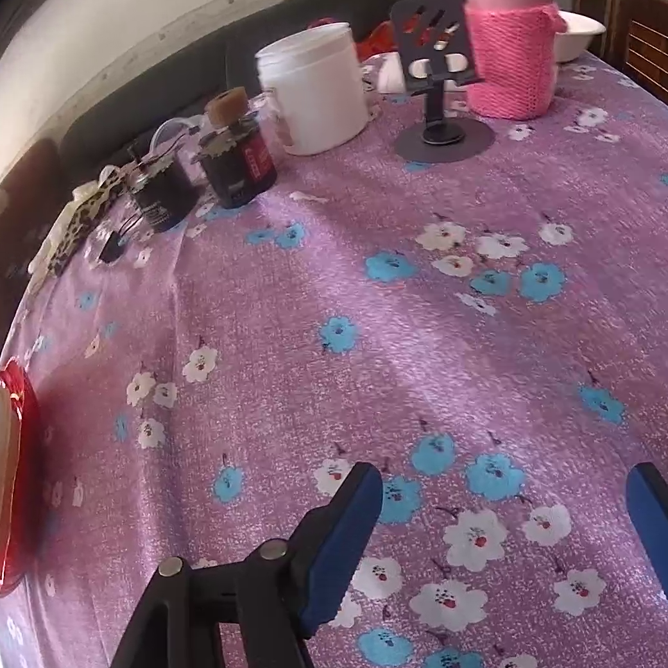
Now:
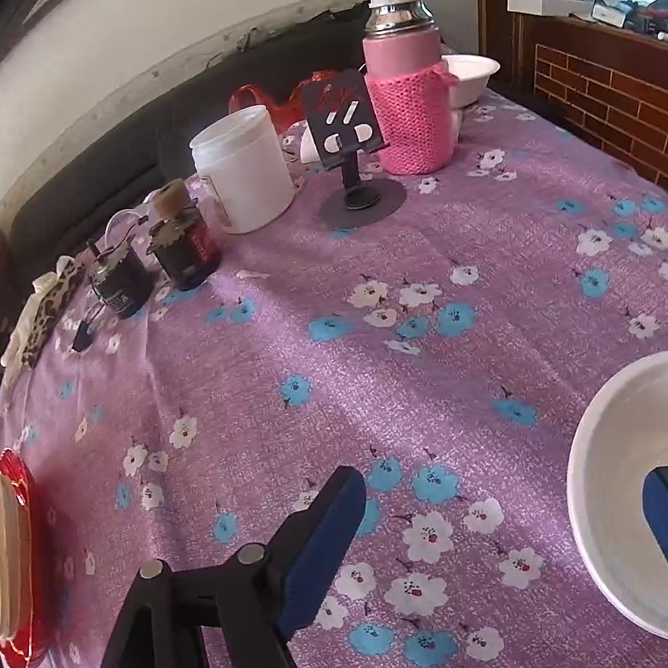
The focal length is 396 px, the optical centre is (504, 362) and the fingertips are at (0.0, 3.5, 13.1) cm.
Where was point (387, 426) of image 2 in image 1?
[446, 396]
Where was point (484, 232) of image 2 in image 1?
[581, 191]
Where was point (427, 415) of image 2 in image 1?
[499, 392]
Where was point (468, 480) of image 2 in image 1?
[536, 480]
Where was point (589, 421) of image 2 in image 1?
out of view
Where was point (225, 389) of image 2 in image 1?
[255, 321]
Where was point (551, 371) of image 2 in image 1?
[647, 363]
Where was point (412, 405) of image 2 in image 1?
[483, 377]
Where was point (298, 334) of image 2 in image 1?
[352, 269]
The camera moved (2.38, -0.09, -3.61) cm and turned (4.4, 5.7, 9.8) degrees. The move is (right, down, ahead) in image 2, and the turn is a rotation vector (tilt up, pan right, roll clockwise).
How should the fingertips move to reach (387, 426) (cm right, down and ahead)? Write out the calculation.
Match in image 1: (446, 396)
Lens distortion: too large to triangulate
Depth ≈ 19.6 cm
Right of the camera ≈ -6.0 cm
Down from the camera ≈ 3.3 cm
Offset = (right, down, depth) − fingertips = (-6.0, 3.3, 19.6) − (0.0, 3.5, 13.1) = (-6.0, -0.2, 6.5) cm
Between the fingers? no
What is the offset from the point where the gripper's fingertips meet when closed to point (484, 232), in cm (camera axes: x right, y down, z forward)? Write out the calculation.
Match in image 1: (581, 191)
Lens distortion: too large to triangulate
Depth ≈ 29.2 cm
Right of the camera ≈ -1.6 cm
Down from the camera ≈ -10.0 cm
Offset = (right, down, depth) − fingertips = (-1.6, -10.0, 29.2) − (0.0, 3.5, 13.1) = (-1.6, -13.5, 16.1) cm
Between the fingers? no
